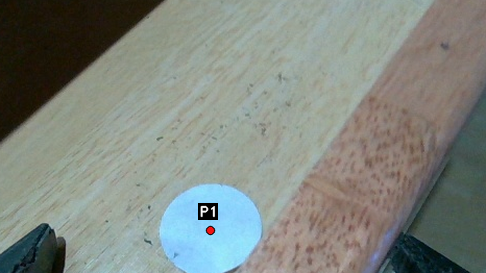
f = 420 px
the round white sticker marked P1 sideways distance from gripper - 0.3 cm left
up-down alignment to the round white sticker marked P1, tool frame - 0.4 cm up
